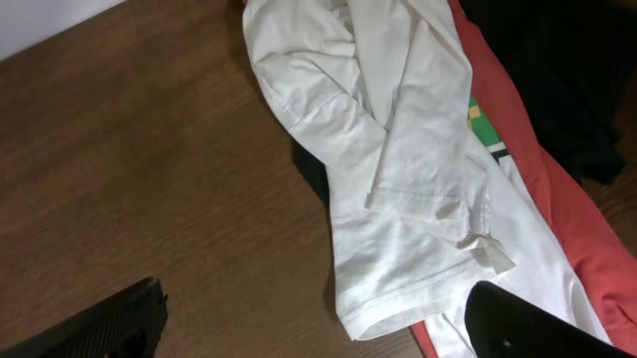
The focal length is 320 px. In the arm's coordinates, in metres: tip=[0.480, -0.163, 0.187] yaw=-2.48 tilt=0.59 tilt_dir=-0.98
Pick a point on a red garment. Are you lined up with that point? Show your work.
Red garment: at (602, 262)
Going straight down, the gripper lands at: (306, 251)
Error right in the image: about 0.244 m
Error up in the image: about -0.006 m
Image right, in the arm's axes = (cos(yaw), sin(yaw)) = (cos(-2.48), sin(-2.48)) = (-0.789, -0.614)
Image up, in the arm's axes = (-sin(yaw), cos(yaw)) = (0.614, -0.789)
Move = error right * image right + error up * image up = 0.244 * (-0.789, -0.614) + (-0.006) * (0.614, -0.789) = (-0.196, -0.145) m
Target = tip + move = (0.480, -0.163) + (-0.196, -0.145) = (0.284, -0.308) m
Distance to move = sqrt((-0.196)^2 + (-0.145)^2) = 0.244 m
Lined up (within 0.02 m)? 0.244 >= 0.02, so no
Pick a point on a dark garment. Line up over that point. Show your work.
Dark garment: at (562, 43)
Going straight down, the gripper lands at: (306, 251)
Error right in the image: about 0.239 m
Error up in the image: about 0.195 m
Image right, in the arm's axes = (cos(yaw), sin(yaw)) = (cos(-2.48), sin(-2.48)) = (-0.789, -0.614)
Image up, in the arm's axes = (-sin(yaw), cos(yaw)) = (0.614, -0.789)
Move = error right * image right + error up * image up = 0.239 * (-0.789, -0.614) + 0.195 * (0.614, -0.789) = (-0.069, -0.301) m
Target = tip + move = (0.480, -0.163) + (-0.069, -0.301) = (0.411, -0.464) m
Distance to move = sqrt((-0.069)^2 + (-0.301)^2) = 0.309 m
Lined up already (within 0.02 m)? 0.309 >= 0.02, so no
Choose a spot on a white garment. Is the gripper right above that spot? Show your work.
White garment: at (365, 90)
Going straight down, the gripper lands at: (306, 251)
Error right in the image: about 0.047 m
Error up in the image: about 0.136 m
Image right, in the arm's axes = (cos(yaw), sin(yaw)) = (cos(-2.48), sin(-2.48)) = (-0.789, -0.614)
Image up, in the arm's axes = (-sin(yaw), cos(yaw)) = (0.614, -0.789)
Move = error right * image right + error up * image up = 0.047 * (-0.789, -0.614) + 0.136 * (0.614, -0.789) = (0.046, -0.136) m
Target = tip + move = (0.480, -0.163) + (0.046, -0.136) = (0.526, -0.299) m
Distance to move = sqrt(0.046^2 + (-0.136)^2) = 0.144 m
Lined up (within 0.02 m)? 0.144 >= 0.02, so no
